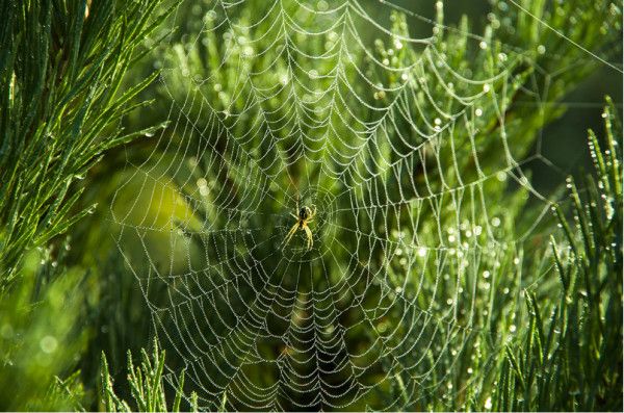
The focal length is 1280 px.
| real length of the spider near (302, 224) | 0.021 m |
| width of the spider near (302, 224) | 0.011 m |
